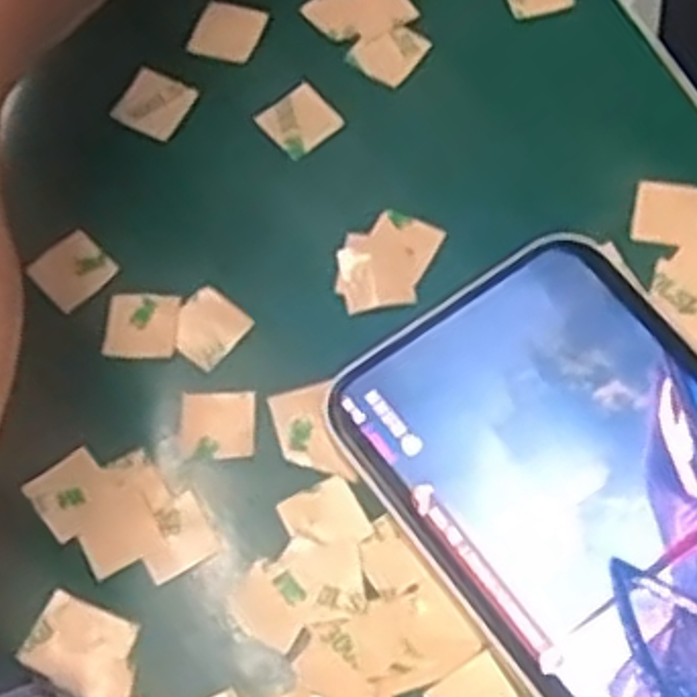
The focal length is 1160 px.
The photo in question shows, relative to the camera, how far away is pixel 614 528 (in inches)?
8.52

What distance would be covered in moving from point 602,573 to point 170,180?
0.132 meters

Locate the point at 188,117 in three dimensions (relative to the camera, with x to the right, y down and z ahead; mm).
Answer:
(-37, -53, 278)

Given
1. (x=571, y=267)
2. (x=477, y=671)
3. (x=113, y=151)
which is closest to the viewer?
(x=477, y=671)

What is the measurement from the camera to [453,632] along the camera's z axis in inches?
8.54

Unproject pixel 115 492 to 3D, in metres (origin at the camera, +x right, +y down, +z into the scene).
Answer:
(-0.047, 0.029, 0.235)

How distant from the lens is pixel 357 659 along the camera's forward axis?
0.215 metres

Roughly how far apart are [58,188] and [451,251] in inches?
3.56

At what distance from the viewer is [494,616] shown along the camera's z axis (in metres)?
0.212

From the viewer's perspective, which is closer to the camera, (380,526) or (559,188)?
(380,526)

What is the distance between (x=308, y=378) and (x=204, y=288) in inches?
1.26

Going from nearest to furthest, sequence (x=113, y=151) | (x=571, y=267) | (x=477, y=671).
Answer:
1. (x=477, y=671)
2. (x=571, y=267)
3. (x=113, y=151)

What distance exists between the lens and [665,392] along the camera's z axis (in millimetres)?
229

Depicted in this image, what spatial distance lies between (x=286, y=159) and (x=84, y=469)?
3.33 inches

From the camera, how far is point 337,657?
0.216 meters

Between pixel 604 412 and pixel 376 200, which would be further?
pixel 376 200

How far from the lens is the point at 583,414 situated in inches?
9.01

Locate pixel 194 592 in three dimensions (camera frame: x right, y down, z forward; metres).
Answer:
(-0.030, 0.048, 0.225)

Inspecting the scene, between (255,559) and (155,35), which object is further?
(155,35)

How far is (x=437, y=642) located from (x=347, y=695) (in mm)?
20

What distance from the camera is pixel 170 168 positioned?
10.68 inches

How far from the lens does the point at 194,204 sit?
0.266 meters

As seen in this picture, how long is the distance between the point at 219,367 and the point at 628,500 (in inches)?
3.52
